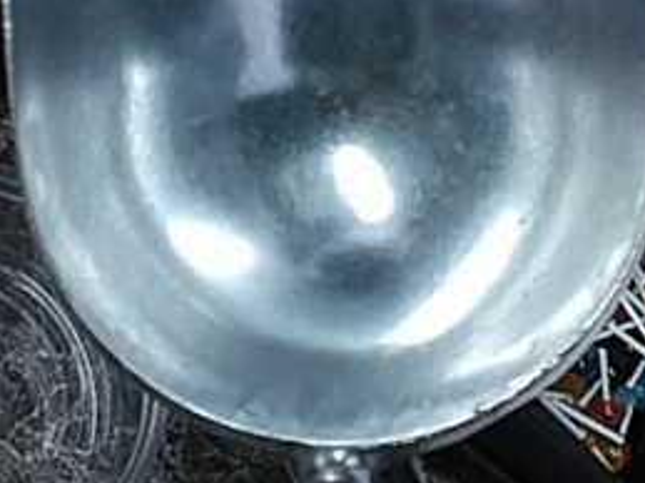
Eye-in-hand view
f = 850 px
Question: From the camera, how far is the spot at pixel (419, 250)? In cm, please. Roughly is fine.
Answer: 9 cm

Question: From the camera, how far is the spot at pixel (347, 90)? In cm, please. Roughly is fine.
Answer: 9 cm

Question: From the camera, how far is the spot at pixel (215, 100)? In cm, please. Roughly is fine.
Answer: 9 cm

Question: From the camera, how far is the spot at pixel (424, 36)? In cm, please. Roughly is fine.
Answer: 9 cm

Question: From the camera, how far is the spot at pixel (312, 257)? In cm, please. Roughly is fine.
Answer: 9 cm

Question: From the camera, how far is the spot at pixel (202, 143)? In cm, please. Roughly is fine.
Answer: 9 cm

